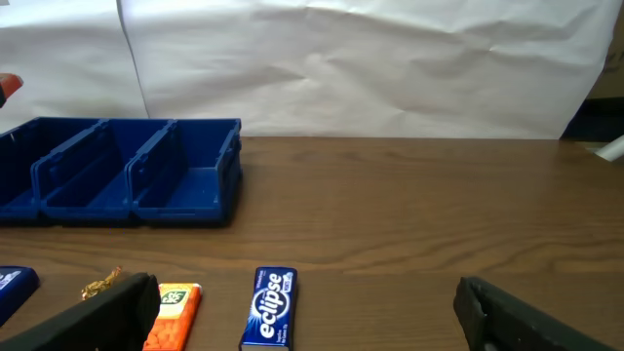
**Question:** What's the distance from my viewpoint to the bench at pixel (440, 214)? Roughly is fine.
**Answer:** 41 cm.

**Question:** Point (19, 185) or point (49, 241): which one is farther away from the camera?
**Answer:** Point (19, 185).

**Question:** How much distance separates the camera from point (310, 284)? Roughly is fine.
**Answer:** 31 cm.

**Question:** Determine whether point (402, 331) is located at a distance greater than 10 cm from the camera.
**Answer:** Yep.

**Question:** In terms of distance to the camera, which is greater: point (96, 88) or point (349, 264)?
**Answer:** Point (96, 88).

**Question:** Compute the norm of the vector from point (310, 284) to point (349, 264). Roughly is fine.
**Answer:** 5 cm.

**Question:** In the actual world, point (19, 185) is how far from the bench at pixel (440, 214)? Roughly is fine.
**Answer:** 54 cm.

